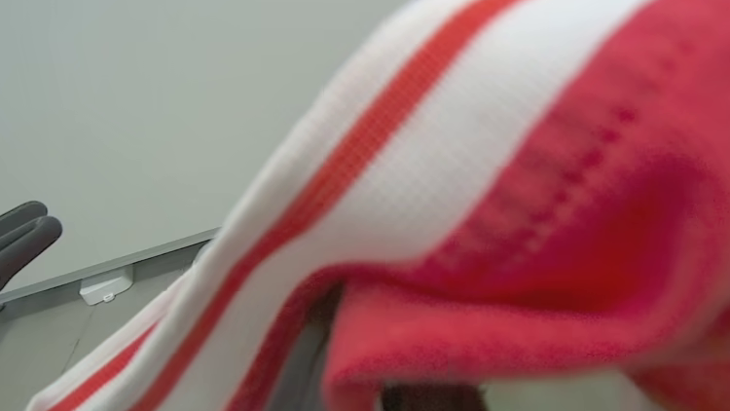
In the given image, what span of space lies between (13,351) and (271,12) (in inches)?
31.76

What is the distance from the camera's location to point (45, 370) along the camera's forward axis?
2.773 ft

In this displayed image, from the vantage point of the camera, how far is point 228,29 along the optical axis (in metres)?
0.73

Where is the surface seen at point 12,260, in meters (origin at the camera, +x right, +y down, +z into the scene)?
(-0.145, 0.023, 0.195)

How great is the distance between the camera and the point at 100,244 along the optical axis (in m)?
0.91

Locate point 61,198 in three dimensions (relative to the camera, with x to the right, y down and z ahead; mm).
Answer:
(-531, -13, 837)

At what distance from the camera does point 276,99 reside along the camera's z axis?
2.621 feet

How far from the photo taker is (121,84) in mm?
748

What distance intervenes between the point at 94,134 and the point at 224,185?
0.22 metres

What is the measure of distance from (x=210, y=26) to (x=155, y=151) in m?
0.24

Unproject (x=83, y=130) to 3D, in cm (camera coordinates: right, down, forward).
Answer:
(-46.0, -12.3, 78.0)

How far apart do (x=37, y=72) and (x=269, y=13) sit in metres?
0.36

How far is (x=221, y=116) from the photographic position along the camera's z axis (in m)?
0.80

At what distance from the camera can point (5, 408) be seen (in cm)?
79.9

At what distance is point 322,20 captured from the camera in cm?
73.9

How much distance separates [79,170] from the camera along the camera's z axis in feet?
2.68
